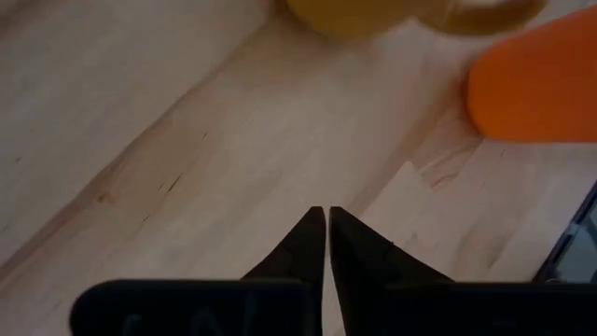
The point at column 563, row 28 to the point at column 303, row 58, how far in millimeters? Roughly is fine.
About 157 mm, straight-line.
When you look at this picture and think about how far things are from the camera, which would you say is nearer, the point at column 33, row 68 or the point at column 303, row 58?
The point at column 33, row 68 is closer.
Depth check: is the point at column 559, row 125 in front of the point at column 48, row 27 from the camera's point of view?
no
